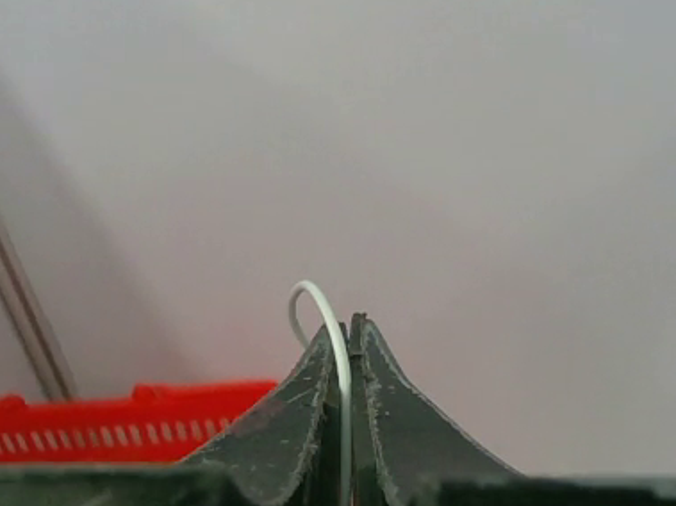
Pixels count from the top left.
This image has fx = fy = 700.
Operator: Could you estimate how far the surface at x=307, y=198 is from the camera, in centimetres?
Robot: 57.5 centimetres.
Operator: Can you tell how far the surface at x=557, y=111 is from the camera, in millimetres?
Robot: 425 millimetres.
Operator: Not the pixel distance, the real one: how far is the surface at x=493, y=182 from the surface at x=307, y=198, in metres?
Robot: 0.165 metres.
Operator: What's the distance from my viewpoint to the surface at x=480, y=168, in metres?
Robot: 0.475 metres.
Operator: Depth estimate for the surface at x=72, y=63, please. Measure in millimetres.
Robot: 643 millimetres.
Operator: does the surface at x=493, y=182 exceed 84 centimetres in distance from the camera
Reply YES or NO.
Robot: NO.
